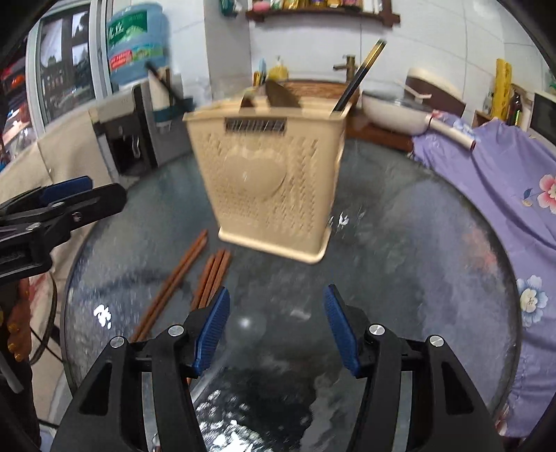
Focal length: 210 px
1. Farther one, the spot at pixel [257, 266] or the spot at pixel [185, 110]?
The spot at pixel [185, 110].
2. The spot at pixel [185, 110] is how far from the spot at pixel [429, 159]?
Approx. 935 millimeters.
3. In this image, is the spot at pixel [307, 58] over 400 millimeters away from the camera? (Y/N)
Y.
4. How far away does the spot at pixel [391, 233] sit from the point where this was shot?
Approx. 264 millimeters.
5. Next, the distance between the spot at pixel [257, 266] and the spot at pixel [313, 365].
Approx. 123 millimeters.
